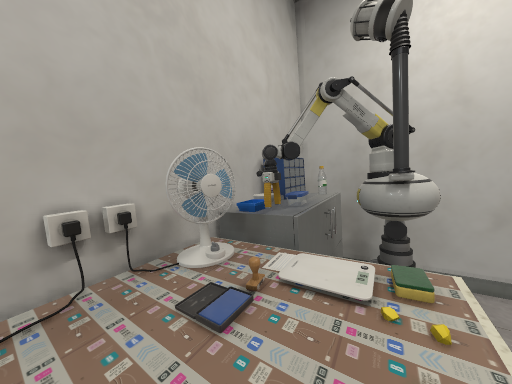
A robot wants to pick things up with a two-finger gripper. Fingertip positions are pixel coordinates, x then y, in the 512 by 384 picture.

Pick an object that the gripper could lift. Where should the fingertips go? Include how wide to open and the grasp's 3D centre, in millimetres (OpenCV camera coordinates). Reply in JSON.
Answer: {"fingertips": [[387, 286], [438, 294]], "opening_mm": 89, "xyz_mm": [346, 218, 427]}

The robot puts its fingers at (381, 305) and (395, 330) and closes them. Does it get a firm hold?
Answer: Yes

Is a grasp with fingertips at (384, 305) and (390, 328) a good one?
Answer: Yes

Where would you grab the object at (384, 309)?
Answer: [[378, 316], [402, 316]]

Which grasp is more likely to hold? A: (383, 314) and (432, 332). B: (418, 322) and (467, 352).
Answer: B

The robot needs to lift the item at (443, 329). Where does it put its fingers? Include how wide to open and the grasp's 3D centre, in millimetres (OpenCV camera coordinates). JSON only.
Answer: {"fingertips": [[422, 328], [461, 343]], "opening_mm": 45, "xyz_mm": [300, 233, 313]}

